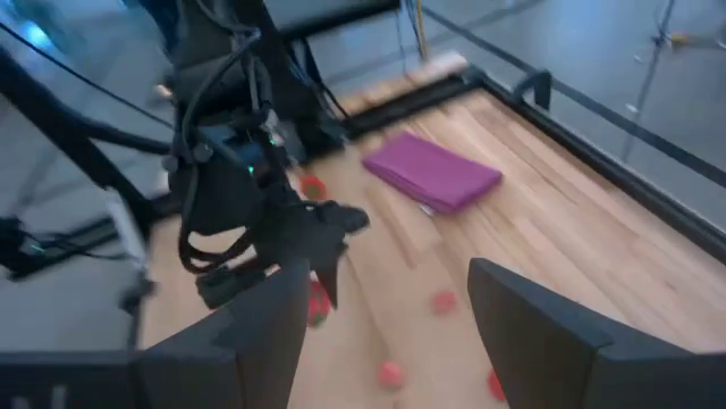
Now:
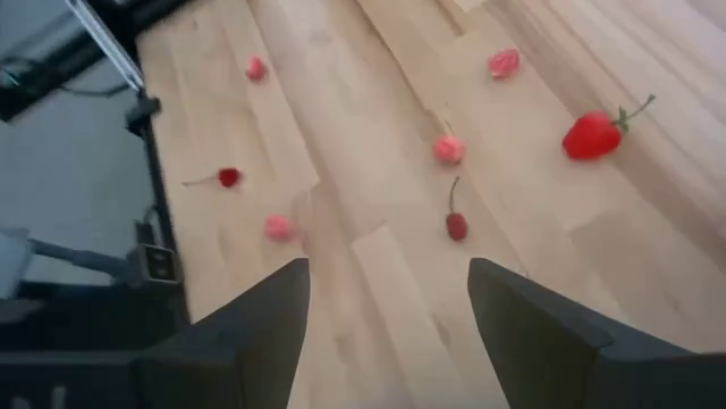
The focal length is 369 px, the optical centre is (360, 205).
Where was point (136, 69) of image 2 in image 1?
[144, 251]
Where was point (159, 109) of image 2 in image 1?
[153, 292]
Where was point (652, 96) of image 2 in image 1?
hidden
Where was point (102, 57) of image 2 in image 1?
[116, 237]
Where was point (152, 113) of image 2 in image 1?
[144, 294]
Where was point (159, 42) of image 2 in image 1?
[172, 232]
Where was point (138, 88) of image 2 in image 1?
[142, 268]
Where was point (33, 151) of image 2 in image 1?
[26, 313]
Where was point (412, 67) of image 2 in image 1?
[370, 288]
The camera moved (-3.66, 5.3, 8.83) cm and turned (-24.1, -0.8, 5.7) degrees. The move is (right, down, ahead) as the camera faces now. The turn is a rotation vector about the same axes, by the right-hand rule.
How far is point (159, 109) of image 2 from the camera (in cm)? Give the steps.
Same point in image 1: (153, 292)
Lens distortion: small
Corrected for the turn = (153, 292) rotated by (24.1, 0.8, -5.7) degrees = (165, 154)
Disparity in y = 154 - 109 = 45 px
Pixels from centre = 154 - 205 = -51 px
Depth = (focal length · move down - pixels from centre · move ahead) / disparity = (369 · 5.3 - (-51) · 8.83) / 45 = (1955.7 - (-450.33)) / 45 = 2406.03 / 45 = 53.5 cm
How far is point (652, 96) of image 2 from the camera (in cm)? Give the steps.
Same point in image 1: hidden, so can't triangulate
Depth ≈ 32.8 cm
